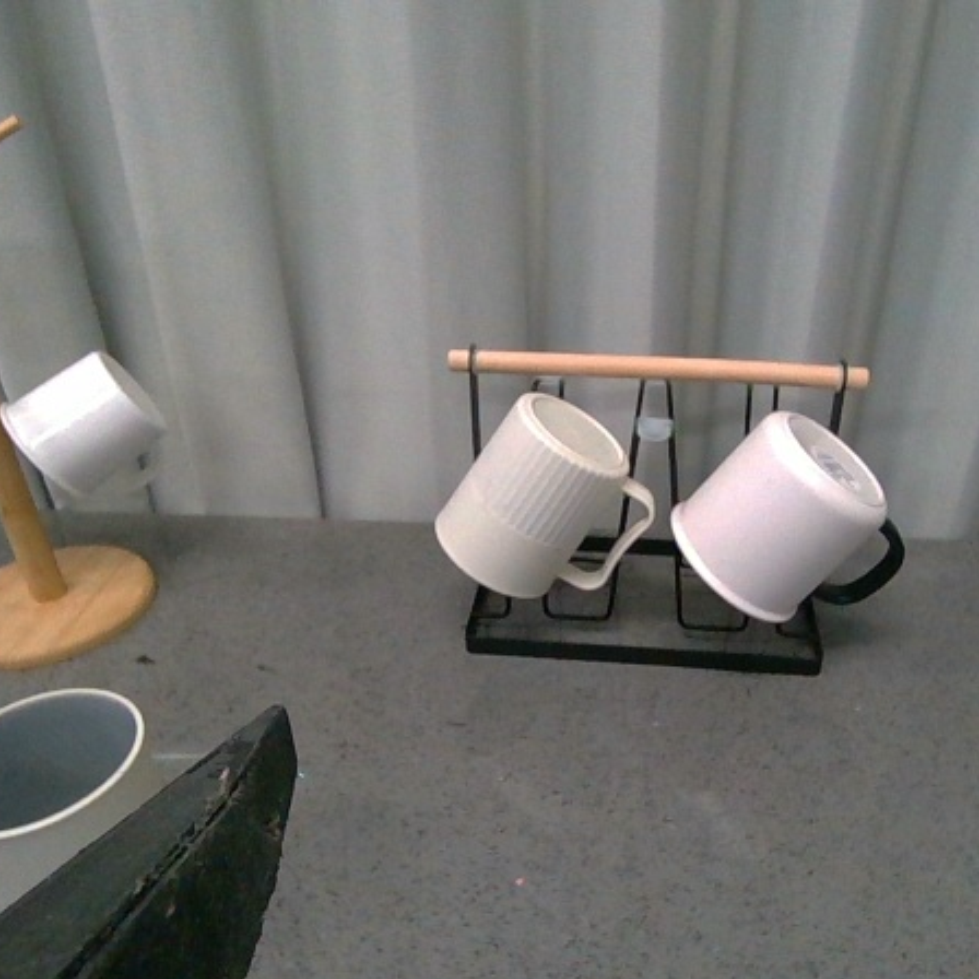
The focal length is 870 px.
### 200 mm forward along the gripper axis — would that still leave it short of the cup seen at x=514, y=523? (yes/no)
yes

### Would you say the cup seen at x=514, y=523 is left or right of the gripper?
Left, no doubt.

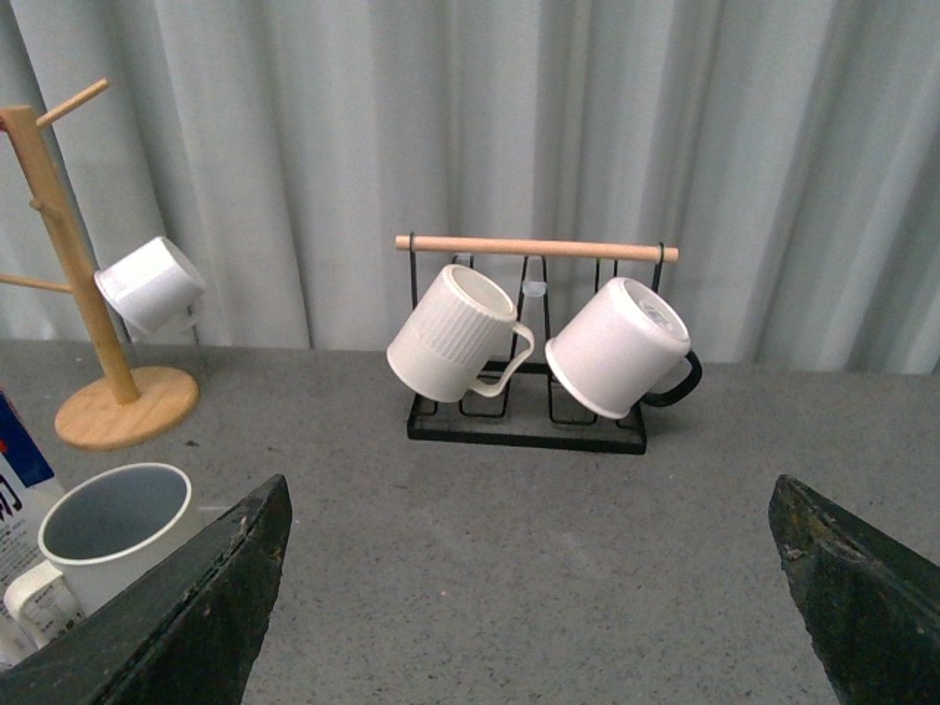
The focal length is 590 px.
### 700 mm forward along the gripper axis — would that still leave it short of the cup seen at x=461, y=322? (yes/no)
no

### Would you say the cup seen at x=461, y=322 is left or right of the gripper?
Left, no doubt.

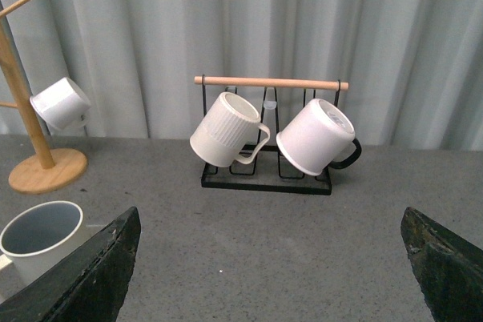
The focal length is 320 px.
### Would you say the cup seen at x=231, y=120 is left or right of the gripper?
Left, no doubt.

